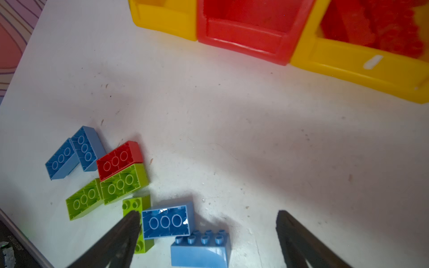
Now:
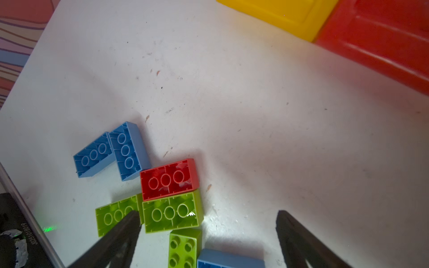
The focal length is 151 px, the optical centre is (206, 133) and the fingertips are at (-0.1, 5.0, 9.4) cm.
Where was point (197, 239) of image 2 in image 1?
[142, 198]
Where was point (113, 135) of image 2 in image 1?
[74, 139]
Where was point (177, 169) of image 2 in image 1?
[122, 150]
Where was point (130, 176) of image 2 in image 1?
[89, 165]
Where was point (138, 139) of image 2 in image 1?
[95, 139]
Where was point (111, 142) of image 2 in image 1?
[73, 144]
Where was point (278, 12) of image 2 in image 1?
[171, 26]
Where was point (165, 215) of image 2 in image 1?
[117, 187]
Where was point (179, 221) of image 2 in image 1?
[128, 188]
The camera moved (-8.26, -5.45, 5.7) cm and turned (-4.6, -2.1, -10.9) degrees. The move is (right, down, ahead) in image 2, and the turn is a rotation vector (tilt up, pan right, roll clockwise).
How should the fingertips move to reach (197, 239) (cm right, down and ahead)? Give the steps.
Same point in image 1: (142, 198)
Lens distortion: small
Corrected for the turn = (142, 198) rotated by (4.6, 2.1, 10.9) degrees = (141, 171)
Shift in y = 171 − 239 = -68 px
Pixels from centre = 171 − 133 = 38 px
Depth = (focal length × move down − pixels from centre × move ahead) ÷ shift = (151 × (-5.45) − 38 × 5.7) ÷ (-68) = (-822.95 − 216.6) ÷ (-68) = -1039.55 ÷ (-68) = 15.3 cm
Right of the camera ≈ -0.9 cm
Down from the camera ≈ 10.1 cm
Offset = (right, down, depth) − fingertips = (-0.9, 10.1, 15.3) − (-0.1, 5.0, 9.4) = (-0.8, 5.1, 5.9) cm
Would closing now pinch that exact spot? no
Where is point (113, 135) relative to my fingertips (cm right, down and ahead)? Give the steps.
Same point in image 1: (74, 139)
Lens distortion: small
Corrected for the turn = (74, 139) rotated by (4.6, 2.1, 10.9) degrees = (85, 103)
Shift in y = 103 − 135 = -32 px
Pixels from centre = 103 − 133 = -30 px
Depth = (focal length × move down − pixels from centre × move ahead) ÷ shift = (151 × (-5.45) − (-30) × 5.7) ÷ (-32) = (-822.95 − (-171)) ÷ (-32) = -651.95 ÷ (-32) = 20.4 cm
Right of the camera = (x − centre x) × depth ÷ focal length = (113 − 206) × 20.4 ÷ 151 = -12.6 cm
Down from the camera = (y − centre y) × depth ÷ focal length = (135 − 133) × 20.4 ÷ 151 = 0.3 cm
Offset = (right, down, depth) − fingertips = (-12.6, 0.3, 20.4) − (-0.1, 5.0, 9.4) = (-12.5, -4.7, 11.0) cm
Would closing now pinch that exact spot? no
